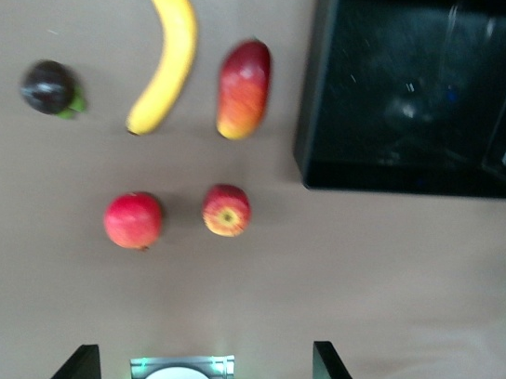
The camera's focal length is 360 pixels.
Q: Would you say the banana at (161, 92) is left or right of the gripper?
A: left
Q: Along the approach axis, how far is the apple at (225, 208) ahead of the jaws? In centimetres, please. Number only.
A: 32
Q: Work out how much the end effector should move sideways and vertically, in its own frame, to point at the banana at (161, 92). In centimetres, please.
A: left 8, then up 19
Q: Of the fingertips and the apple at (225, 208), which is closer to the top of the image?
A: the apple at (225, 208)
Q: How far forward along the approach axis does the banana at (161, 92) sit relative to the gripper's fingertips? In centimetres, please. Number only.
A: 30
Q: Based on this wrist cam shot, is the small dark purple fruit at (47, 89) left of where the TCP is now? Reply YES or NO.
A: YES
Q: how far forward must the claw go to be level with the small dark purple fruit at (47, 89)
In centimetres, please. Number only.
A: 27
